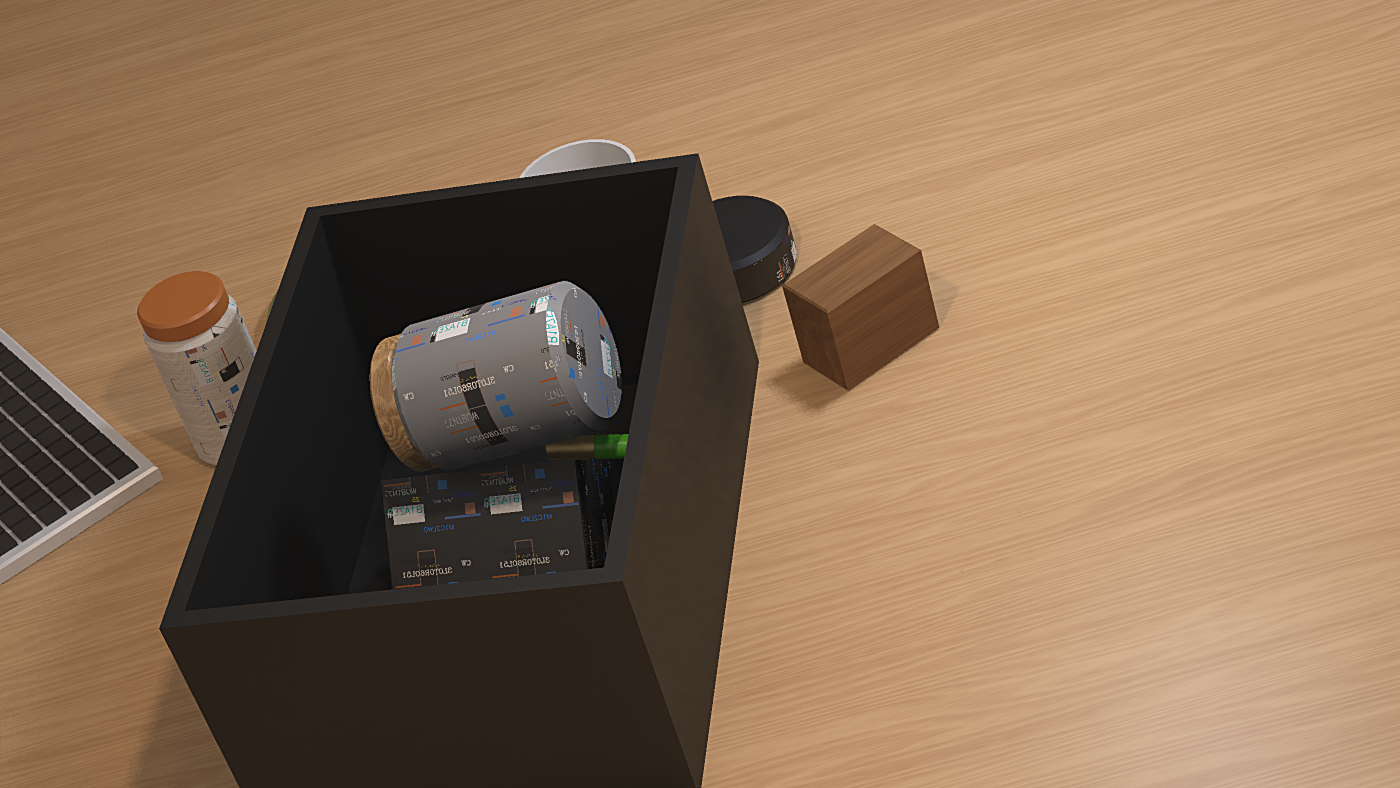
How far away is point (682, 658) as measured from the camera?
1.537 metres

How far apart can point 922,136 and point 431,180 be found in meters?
0.378

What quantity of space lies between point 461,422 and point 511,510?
83 mm

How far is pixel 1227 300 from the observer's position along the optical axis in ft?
5.773

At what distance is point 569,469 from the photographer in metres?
1.632

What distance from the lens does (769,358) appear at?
1826 mm

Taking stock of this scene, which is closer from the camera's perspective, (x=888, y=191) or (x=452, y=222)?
(x=452, y=222)

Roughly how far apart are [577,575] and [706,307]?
0.973 feet

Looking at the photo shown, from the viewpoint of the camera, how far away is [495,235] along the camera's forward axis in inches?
69.50

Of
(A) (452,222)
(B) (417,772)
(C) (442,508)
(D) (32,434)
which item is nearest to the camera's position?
(B) (417,772)

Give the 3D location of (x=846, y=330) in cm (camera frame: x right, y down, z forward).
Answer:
(9.3, -4.0, 175.6)

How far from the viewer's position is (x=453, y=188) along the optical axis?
1757 millimetres

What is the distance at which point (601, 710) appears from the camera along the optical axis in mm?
1500

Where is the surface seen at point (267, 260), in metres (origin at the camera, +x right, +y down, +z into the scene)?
(-0.321, -0.099, 2.059)

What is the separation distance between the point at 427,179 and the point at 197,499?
355mm

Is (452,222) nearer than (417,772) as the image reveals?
No

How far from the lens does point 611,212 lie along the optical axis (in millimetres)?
1744
